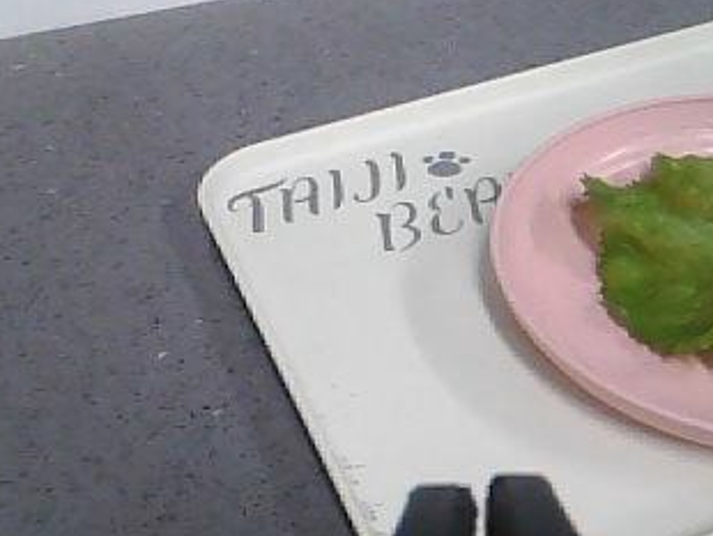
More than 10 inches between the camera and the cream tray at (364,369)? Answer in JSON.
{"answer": true}
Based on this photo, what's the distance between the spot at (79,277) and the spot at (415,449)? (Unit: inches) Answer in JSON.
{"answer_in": 7}
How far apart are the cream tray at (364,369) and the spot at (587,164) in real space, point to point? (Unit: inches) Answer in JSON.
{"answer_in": 5}
